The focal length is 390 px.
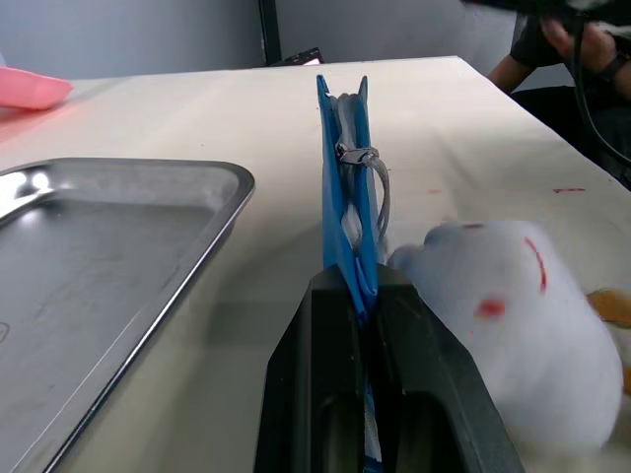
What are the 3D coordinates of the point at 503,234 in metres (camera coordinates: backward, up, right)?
(-0.130, 0.000, 0.063)

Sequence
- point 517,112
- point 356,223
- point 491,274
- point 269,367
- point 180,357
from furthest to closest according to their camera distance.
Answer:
point 517,112
point 180,357
point 491,274
point 356,223
point 269,367

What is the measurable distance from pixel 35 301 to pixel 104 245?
0.170 ft

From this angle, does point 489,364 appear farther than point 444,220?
No

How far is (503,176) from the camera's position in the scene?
0.28 m

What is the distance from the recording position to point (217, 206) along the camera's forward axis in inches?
10.71

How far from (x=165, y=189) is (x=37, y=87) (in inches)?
14.16

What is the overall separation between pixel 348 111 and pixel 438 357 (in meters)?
0.09

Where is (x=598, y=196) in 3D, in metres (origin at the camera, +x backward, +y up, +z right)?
(-0.250, 0.025, 0.183)

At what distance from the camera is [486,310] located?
0.11 m

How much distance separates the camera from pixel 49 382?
16.5 cm

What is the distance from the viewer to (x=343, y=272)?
0.08m

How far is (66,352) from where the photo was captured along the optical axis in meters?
0.18

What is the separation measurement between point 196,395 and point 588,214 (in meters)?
0.24

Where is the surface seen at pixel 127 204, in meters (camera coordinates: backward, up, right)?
(-0.293, 0.023, -0.142)

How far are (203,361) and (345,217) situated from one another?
0.355 ft

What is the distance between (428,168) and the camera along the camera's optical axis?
0.999ft

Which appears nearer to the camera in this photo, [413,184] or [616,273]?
[616,273]

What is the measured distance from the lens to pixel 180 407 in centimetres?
14.8

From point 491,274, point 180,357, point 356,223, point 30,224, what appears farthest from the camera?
point 30,224

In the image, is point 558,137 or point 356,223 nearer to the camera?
point 356,223

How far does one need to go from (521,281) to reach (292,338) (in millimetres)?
80

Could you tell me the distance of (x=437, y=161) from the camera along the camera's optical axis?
1.028 ft
